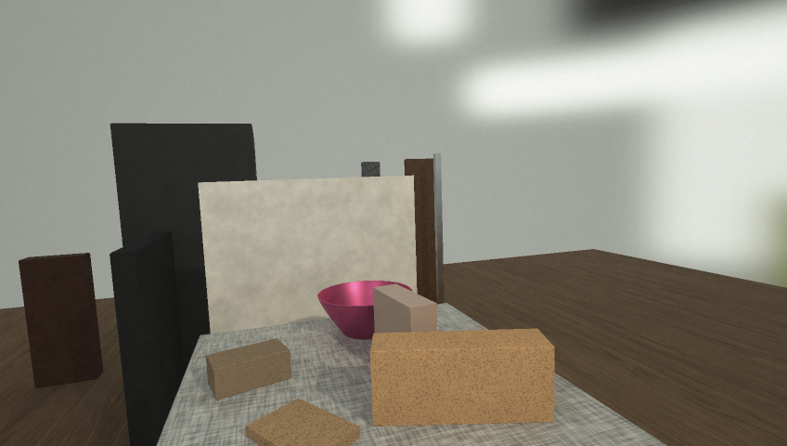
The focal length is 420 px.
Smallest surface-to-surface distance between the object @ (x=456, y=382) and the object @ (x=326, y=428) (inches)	0.9 inches
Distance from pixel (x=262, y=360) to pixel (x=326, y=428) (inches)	6.8 inches
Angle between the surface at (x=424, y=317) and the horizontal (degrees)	90°
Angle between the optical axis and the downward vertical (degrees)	84°
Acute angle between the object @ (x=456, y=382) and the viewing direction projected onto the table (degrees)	89°
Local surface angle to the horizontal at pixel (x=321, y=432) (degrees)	0°
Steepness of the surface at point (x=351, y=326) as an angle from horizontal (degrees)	57°
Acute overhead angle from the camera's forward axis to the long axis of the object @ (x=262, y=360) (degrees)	57°
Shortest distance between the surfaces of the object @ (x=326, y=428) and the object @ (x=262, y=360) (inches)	3.4 inches
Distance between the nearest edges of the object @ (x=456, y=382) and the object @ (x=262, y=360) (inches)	5.8 inches
